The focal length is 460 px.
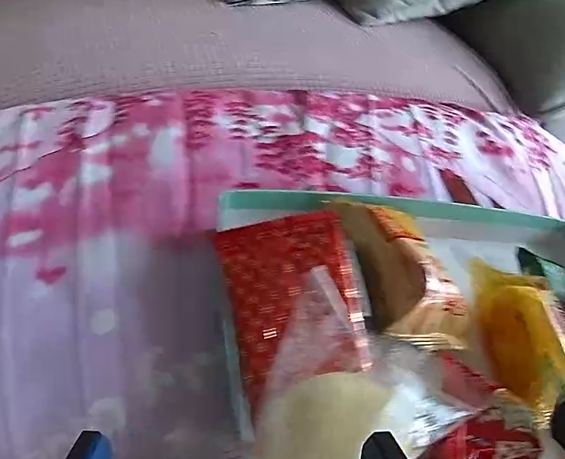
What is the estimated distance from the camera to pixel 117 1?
0.466m

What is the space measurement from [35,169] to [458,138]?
1.198 feet

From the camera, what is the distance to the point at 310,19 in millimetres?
497

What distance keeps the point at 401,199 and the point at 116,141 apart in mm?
198

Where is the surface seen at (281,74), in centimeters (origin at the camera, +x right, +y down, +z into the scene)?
(0.2, -15.1, 42.3)

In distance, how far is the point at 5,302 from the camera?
20.5 cm

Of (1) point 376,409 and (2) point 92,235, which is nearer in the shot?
(1) point 376,409

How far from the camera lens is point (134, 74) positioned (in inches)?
15.09

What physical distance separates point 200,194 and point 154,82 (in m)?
0.159

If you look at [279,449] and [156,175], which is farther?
[156,175]

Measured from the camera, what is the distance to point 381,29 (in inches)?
20.85

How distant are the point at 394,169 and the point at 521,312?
15.9 cm

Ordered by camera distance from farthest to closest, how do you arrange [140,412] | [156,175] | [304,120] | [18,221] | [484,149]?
[484,149] → [304,120] → [156,175] → [18,221] → [140,412]

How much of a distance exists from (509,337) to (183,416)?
0.181m

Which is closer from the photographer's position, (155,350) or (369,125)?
(155,350)

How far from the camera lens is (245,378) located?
178 millimetres

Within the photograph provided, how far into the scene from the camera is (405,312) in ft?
0.683

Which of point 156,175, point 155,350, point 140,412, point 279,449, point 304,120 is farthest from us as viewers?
point 304,120

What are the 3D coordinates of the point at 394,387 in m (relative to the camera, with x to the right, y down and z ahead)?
(0.036, 0.048, 0.134)

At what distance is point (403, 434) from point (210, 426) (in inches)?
3.83

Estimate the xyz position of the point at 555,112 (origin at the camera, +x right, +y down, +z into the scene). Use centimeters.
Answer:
(37.8, -17.9, 53.8)

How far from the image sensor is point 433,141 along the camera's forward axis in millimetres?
401

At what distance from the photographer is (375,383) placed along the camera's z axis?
0.135 metres
